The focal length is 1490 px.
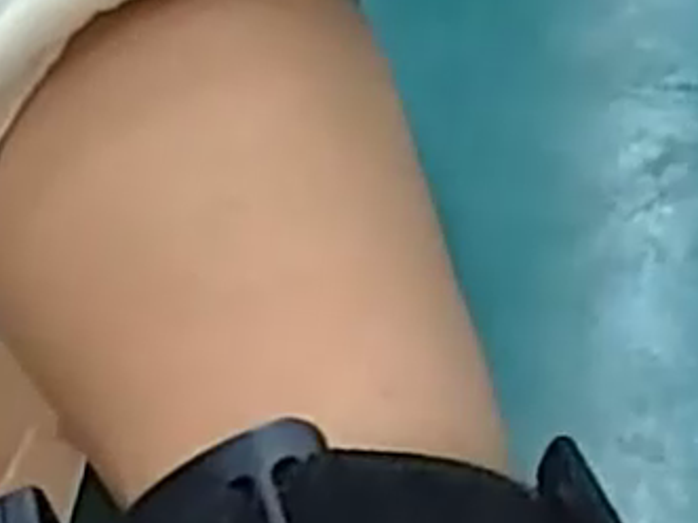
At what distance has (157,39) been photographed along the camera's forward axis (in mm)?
250

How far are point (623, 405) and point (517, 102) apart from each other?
85 mm

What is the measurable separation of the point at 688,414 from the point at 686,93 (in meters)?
0.079

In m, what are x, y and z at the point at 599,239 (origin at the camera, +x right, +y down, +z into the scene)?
(0.051, -0.004, 0.298)

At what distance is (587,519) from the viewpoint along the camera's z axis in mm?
213

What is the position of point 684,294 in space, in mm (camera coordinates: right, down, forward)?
(66, 7, 289)

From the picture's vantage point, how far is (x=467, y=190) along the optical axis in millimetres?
323

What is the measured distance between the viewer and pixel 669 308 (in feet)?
0.943

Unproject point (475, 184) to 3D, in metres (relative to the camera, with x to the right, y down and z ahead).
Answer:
(0.028, -0.017, 0.324)

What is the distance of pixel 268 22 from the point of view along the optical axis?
10.25 inches

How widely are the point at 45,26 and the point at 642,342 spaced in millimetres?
123

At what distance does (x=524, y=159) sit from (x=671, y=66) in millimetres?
39

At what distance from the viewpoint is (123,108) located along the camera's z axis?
0.245 metres

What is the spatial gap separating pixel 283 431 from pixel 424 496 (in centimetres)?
2.1

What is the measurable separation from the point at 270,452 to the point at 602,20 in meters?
0.170

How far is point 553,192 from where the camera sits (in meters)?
0.312

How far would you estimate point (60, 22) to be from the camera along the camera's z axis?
0.249 m

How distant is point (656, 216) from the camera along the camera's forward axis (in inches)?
11.78
